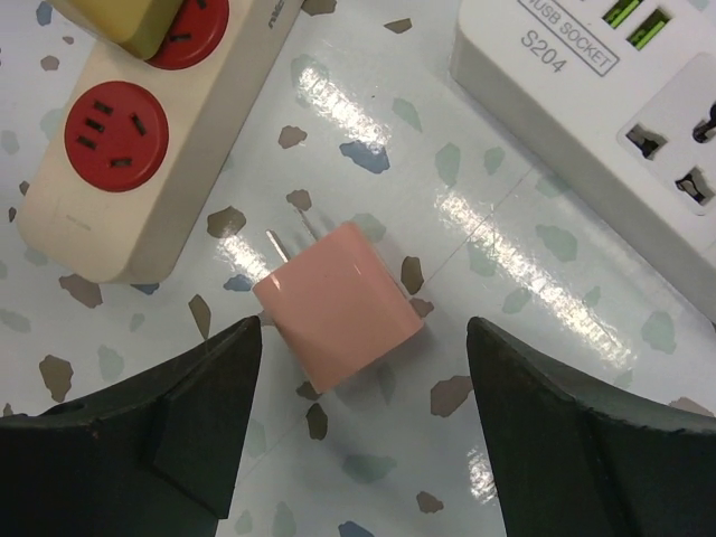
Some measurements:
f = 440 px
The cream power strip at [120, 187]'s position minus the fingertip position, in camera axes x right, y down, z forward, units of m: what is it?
-0.080, -0.047, -0.005
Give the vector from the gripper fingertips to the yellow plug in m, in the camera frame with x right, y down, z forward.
-0.065, -0.090, -0.025
